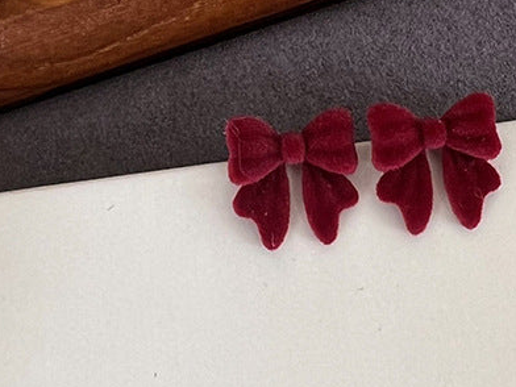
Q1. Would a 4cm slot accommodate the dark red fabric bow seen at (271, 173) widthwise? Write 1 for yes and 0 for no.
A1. 1

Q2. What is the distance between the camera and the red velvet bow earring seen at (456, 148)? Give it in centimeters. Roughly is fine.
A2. approx. 24cm

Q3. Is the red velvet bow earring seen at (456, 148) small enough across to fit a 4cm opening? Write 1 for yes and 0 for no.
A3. 1

